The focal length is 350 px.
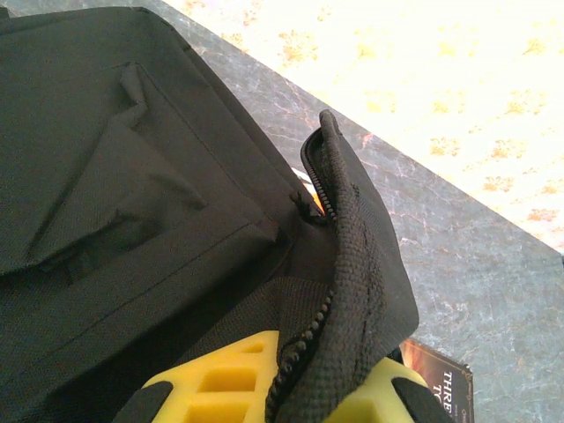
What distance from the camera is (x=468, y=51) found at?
0.41m

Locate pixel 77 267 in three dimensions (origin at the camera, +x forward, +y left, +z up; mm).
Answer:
(188, 109, -30)

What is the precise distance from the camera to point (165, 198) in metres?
0.22

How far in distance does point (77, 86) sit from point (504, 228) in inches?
27.88

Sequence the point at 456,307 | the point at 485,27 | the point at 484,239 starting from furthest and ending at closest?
1. the point at 484,239
2. the point at 456,307
3. the point at 485,27

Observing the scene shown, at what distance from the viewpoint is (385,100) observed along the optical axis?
0.50 metres

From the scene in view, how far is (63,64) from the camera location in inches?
9.23

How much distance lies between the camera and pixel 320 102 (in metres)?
0.49

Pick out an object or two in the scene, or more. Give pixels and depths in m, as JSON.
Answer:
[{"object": "dark book", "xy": [438, 384], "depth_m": 0.423}]

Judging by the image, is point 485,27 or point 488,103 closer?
point 485,27

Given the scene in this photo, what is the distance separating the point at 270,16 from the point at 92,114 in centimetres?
28.1

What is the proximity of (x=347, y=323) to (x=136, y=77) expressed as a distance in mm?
261

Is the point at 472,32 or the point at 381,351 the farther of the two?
the point at 472,32

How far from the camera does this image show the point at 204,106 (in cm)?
26.9

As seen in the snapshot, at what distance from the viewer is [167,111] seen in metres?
0.26

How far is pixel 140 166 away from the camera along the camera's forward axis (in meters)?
0.22

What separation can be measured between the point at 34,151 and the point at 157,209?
78 mm

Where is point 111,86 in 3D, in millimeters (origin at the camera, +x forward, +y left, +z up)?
(247, 120, 90)
